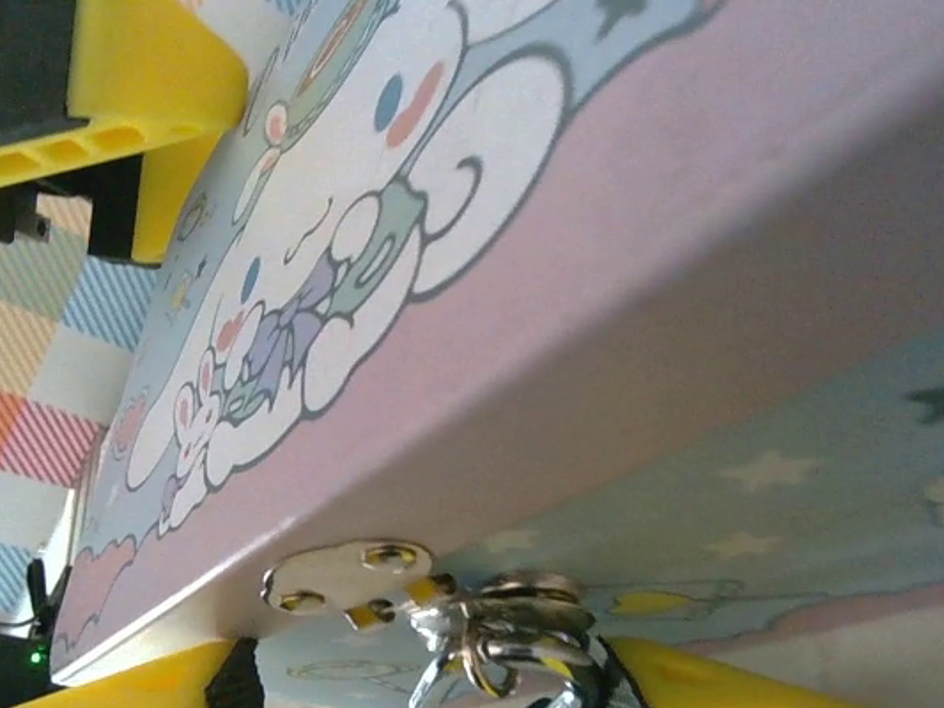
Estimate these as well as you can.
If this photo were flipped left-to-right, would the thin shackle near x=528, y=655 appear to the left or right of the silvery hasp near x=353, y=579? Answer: Left.
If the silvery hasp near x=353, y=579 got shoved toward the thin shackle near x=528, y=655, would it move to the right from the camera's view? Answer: Yes.
